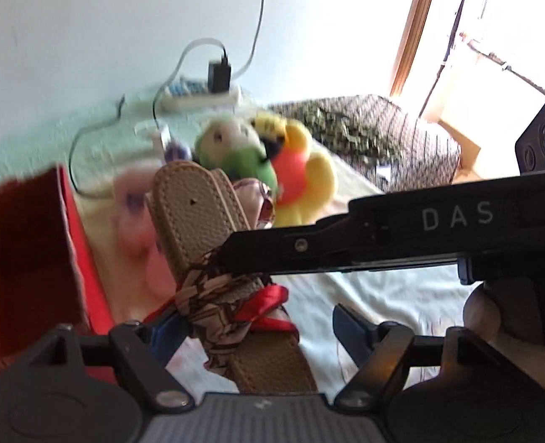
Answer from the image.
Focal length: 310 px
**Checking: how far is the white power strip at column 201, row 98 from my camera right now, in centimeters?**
Estimated at 60cm.

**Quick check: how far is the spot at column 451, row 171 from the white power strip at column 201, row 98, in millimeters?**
Roughly 1012mm.

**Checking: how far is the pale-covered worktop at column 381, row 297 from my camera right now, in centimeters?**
36cm.

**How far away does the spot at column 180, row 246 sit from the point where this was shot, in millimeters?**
Roughly 129mm.

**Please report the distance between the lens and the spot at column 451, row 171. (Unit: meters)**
Close to 1.11m.

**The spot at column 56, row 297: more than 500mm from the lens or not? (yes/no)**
no

